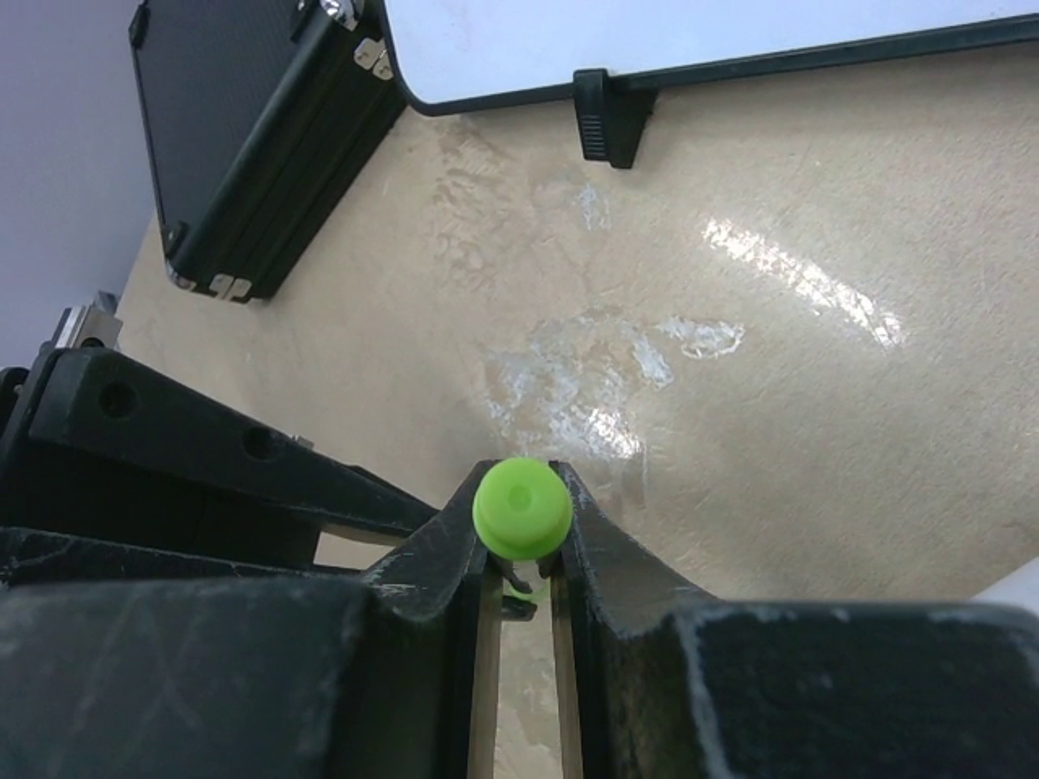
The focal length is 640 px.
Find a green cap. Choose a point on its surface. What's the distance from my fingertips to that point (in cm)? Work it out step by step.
Where the fingertips would meet: at (526, 476), depth ≈ 14.9 cm
Green cap: at (521, 503), depth ≈ 8.6 cm
Ahead = object depth - fingertip depth = 8.6 - 14.9 = -6.3 cm
Right of the fingertips ≈ 0.0 cm
Down from the fingertips ≈ -0.4 cm
Distance = √(ahead² + right² + down²) = √((-6.3)² + 0.0² + (-0.4)²) = 6.3 cm
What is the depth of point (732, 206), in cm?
21.4
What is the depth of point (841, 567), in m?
0.177
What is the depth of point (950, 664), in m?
0.032
